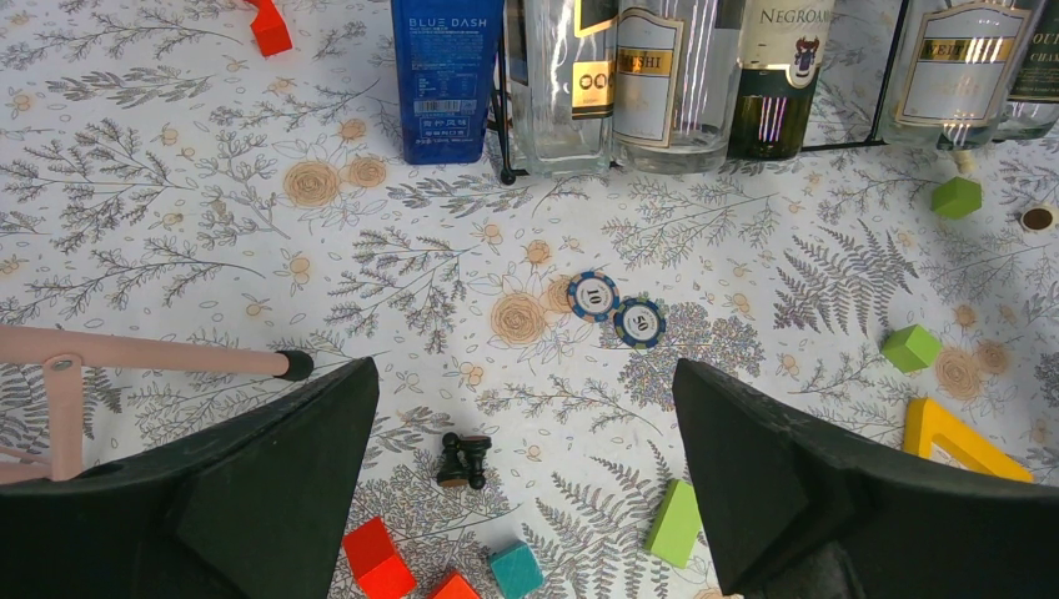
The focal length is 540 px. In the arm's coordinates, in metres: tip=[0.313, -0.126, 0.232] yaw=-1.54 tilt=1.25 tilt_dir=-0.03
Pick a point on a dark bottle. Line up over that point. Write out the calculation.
Dark bottle: at (784, 24)
Going straight down, the gripper lands at: (470, 450)
Error right in the image ≈ 0.198 m
Error up in the image ≈ 0.278 m
Image right, in the arm's axes = (cos(yaw), sin(yaw)) = (cos(-1.54), sin(-1.54)) = (0.031, -1.000)
Image up, in the arm's axes = (-sin(yaw), cos(yaw)) = (1.000, 0.031)
Move = error right × image right + error up × image up = 0.198 × (0.031, -1.000) + 0.278 × (1.000, 0.031) = (0.284, -0.189) m
Target = tip + move = (0.313, -0.126) + (0.284, -0.189) = (0.597, -0.315) m
Length of the move = √(0.284² + (-0.189)²) = 0.341 m
Lined up before the move (within 0.02 m)? 0.341 ≥ 0.02, so no
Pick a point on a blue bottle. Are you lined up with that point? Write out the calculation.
Blue bottle: at (446, 30)
Going straight down, the gripper lands at: (470, 450)
Error right in the image ≈ -0.031 m
Error up in the image ≈ 0.211 m
Image right, in the arm's axes = (cos(yaw), sin(yaw)) = (cos(-1.54), sin(-1.54)) = (0.031, -1.000)
Image up, in the arm's axes = (-sin(yaw), cos(yaw)) = (1.000, 0.031)
Move = error right × image right + error up × image up = -0.031 × (0.031, -1.000) + 0.211 × (1.000, 0.031) = (0.210, 0.038) m
Target = tip + move = (0.313, -0.126) + (0.210, 0.038) = (0.523, -0.088) m
Length of the move = √(0.210² + 0.038²) = 0.213 m
Lined up (within 0.02 m)? 0.213 ≥ 0.02, so no
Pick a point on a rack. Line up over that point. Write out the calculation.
Rack: at (501, 125)
Going straight down, the gripper lands at: (470, 450)
Error right in the image ≈ 0.013 m
Error up in the image ≈ 0.241 m
Image right, in the arm's axes = (cos(yaw), sin(yaw)) = (cos(-1.54), sin(-1.54)) = (0.031, -1.000)
Image up, in the arm's axes = (-sin(yaw), cos(yaw)) = (1.000, 0.031)
Move = error right × image right + error up × image up = 0.013 × (0.031, -1.000) + 0.241 × (1.000, 0.031) = (0.241, -0.006) m
Target = tip + move = (0.313, -0.126) + (0.241, -0.006) = (0.554, -0.132) m
Length of the move = √(0.241² + (-0.006)²) = 0.241 m
Lined up before the move (within 0.02 m)? 0.241 ≥ 0.02, so no
